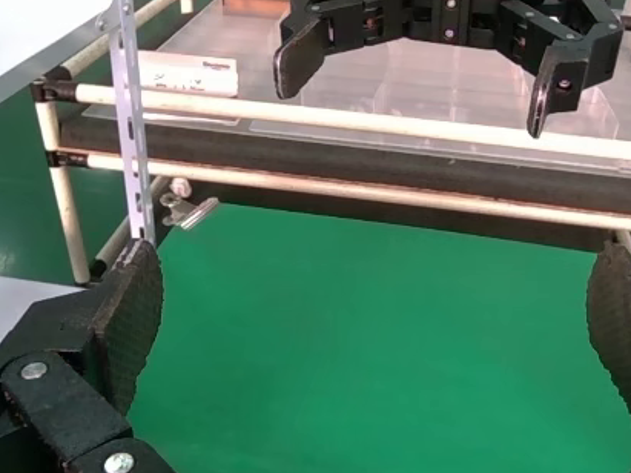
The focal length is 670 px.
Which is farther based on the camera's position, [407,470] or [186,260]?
[186,260]

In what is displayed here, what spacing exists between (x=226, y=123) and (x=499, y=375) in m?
0.62

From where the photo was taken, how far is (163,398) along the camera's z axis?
1.958 ft

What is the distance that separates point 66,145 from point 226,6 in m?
0.55

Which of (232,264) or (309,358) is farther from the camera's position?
(232,264)

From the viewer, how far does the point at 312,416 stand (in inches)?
22.87

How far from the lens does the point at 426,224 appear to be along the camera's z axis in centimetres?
100.8

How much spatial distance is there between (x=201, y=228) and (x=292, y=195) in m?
0.27

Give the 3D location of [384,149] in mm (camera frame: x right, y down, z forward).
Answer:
(105, -131, 1003)

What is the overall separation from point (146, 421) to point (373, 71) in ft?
2.62

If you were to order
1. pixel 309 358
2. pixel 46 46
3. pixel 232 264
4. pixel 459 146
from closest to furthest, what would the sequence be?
pixel 46 46 < pixel 309 358 < pixel 232 264 < pixel 459 146

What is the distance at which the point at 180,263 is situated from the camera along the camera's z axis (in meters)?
0.75

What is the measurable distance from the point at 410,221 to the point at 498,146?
0.561ft

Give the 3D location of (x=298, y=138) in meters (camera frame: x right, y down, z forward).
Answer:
(-0.025, -0.150, 1.030)

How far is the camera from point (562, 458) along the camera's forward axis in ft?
1.79

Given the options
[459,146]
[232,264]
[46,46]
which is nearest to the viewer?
[46,46]

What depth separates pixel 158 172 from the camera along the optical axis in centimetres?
107.0

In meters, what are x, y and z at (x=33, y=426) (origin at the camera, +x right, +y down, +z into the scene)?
(-0.040, 0.027, 0.096)

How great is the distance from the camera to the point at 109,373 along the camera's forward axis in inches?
4.71

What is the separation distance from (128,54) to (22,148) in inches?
82.47

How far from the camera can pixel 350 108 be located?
105.1 centimetres

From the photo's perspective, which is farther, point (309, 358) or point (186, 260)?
point (186, 260)

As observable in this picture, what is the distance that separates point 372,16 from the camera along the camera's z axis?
307 millimetres
